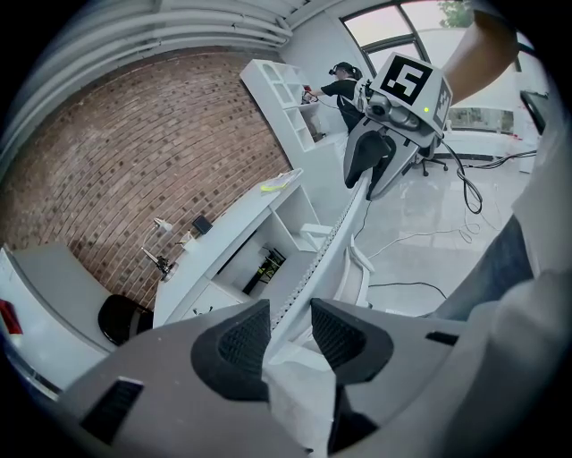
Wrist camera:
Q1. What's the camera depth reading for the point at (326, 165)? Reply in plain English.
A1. Looks like 1.35 m.

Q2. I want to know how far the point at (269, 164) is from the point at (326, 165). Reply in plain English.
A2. Best guess: 0.64 m.

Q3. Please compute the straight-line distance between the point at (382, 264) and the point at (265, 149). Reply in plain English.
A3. 1.59 m

